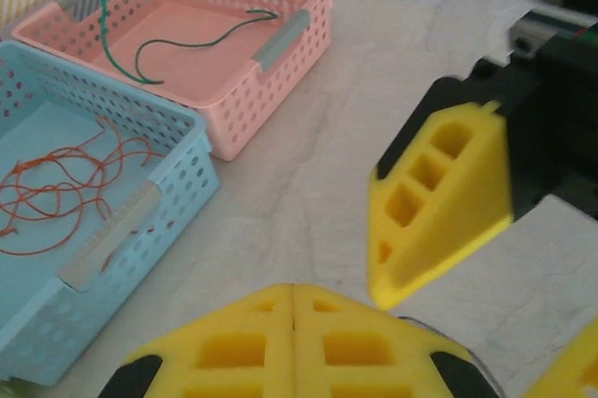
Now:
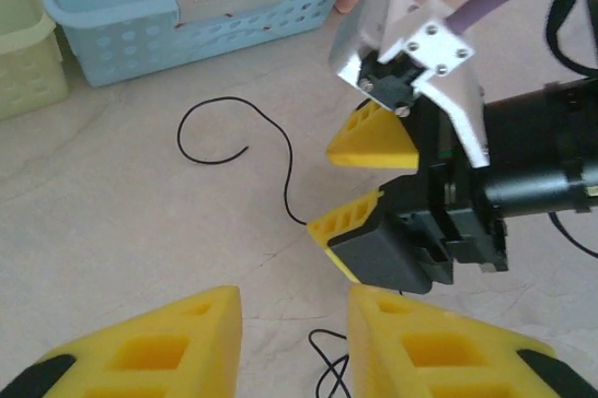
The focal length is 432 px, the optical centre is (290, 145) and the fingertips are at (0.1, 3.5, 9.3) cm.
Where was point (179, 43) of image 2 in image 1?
[100, 296]
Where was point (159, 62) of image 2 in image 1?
[96, 322]
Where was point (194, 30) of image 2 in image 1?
[102, 278]
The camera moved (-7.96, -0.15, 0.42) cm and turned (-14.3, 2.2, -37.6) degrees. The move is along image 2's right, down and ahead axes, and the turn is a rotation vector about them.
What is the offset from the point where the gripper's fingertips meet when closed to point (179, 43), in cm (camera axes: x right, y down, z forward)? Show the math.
Match in image 1: (100, 296)
Lens distortion: small
Corrected for the turn = (100, 296) rotated by (14.3, -2.2, 37.6) degrees = (65, 42)
Parallax in x = 65 - 179 = -114 px
Pixels from centre = 65 - 290 = -225 px
Depth = (focal length × move right - pixels from centre × move ahead) / parallax = (432 × (-7.96) - (-225) × 0.42) / (-114) = (-3438.72 - (-94.5)) / (-114) = -3344.22 / (-114) = 29.3 cm
Right of the camera = (x - centre x) × depth / focal length = (179 - 290) × 29.3 / 432 = -7.5 cm
Down from the camera = (y - centre y) × depth / focal length = (43 - 145) × 29.3 / 432 = -6.9 cm
From the fingertips = (right, down, depth) - fingertips = (-7.5, -6.9, 29.3) - (0.1, 3.5, 9.3) = (-7.6, -10.4, 20.0) cm
Would closing now pinch that exact spot? no
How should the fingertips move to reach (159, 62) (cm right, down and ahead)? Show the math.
Match in image 1: (96, 322)
Lens distortion: small
Corrected for the turn = (96, 322) rotated by (14.3, -2.2, 37.6) degrees = (49, 60)
Parallax in x = 49 - 159 = -110 px
Pixels from centre = 49 - 290 = -241 px
Depth = (focal length × move right - pixels from centre × move ahead) / parallax = (432 × (-7.96) - (-241) × 0.42) / (-110) = (-3438.72 - (-101.22)) / (-110) = -3337.5 / (-110) = 30.3 cm
Right of the camera = (x - centre x) × depth / focal length = (159 - 290) × 30.3 / 432 = -9.2 cm
Down from the camera = (y - centre y) × depth / focal length = (62 - 145) × 30.3 / 432 = -5.8 cm
From the fingertips = (right, down, depth) - fingertips = (-9.2, -5.8, 30.3) - (0.1, 3.5, 9.3) = (-9.3, -9.3, 21.0) cm
Would closing now pinch that exact spot? no
